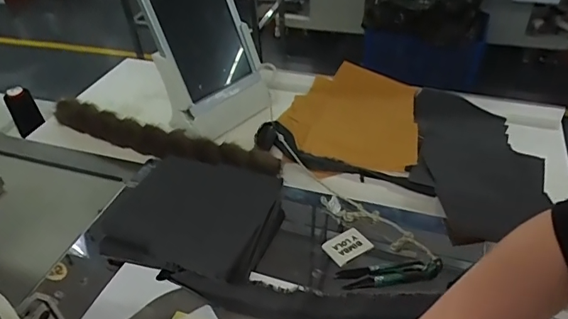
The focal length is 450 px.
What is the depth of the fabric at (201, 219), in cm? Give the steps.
Opposite edges: (108, 208), (265, 237)
Real size ≈ 18.9 cm
Size in pixels = sqrt((265 - 108)^2 + (237 - 208)^2) = 160 px
Depth = focal length * real size / size in pixels = 450 * 18.9 / 160 = 53.2 cm
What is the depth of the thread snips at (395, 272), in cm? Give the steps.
Opposite edges: (337, 278), (442, 266)
Real size ≈ 11.5 cm
Size in pixels = sqrt((442 - 337)^2 + (278 - 266)^2) = 106 px
Depth = focal length * real size / size in pixels = 450 * 11.5 / 106 = 48.8 cm
